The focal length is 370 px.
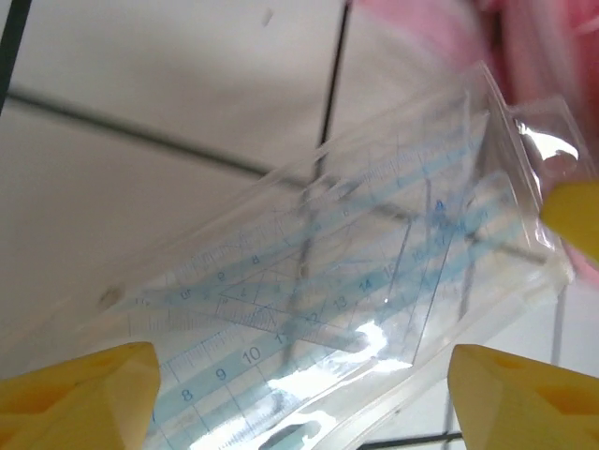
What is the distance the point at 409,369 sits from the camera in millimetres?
168

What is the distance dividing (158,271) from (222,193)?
0.106 feet

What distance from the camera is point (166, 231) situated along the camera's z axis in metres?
0.115

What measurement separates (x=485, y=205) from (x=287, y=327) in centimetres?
12.9

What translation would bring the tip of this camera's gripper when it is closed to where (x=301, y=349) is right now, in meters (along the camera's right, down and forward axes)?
(0.000, 0.012, 0.046)

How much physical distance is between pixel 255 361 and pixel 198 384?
21mm

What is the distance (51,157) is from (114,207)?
0.067ft

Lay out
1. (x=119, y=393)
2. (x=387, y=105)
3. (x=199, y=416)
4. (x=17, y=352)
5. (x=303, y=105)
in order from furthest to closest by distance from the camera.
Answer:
(x=387, y=105) > (x=303, y=105) > (x=199, y=416) > (x=17, y=352) > (x=119, y=393)

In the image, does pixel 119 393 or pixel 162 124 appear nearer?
pixel 119 393

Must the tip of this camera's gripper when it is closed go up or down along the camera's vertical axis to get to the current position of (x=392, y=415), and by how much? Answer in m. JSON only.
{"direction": "down", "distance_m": 0.049}

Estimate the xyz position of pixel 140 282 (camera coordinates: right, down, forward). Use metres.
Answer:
(-0.047, 0.017, 0.111)

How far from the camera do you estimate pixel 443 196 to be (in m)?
0.180

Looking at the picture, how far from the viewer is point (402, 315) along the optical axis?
0.545 ft

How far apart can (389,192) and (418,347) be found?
7.3 centimetres

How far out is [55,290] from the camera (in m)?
0.100

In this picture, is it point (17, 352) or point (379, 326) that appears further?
point (379, 326)

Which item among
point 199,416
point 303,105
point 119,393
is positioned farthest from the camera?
point 303,105

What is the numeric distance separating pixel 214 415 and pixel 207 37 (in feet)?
0.412

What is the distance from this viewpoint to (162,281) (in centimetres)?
11.5

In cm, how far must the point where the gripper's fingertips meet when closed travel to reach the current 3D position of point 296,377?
4.9

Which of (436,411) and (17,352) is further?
(436,411)

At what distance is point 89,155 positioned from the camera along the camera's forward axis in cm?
10.5

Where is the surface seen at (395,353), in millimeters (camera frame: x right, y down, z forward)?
(43, 56, 164)

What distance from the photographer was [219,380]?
123mm

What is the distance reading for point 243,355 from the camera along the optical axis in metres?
0.128

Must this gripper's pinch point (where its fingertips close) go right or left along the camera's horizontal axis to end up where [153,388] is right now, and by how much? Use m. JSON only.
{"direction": "left", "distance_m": 0.038}

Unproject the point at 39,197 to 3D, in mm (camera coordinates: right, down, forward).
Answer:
(-70, -8, 99)
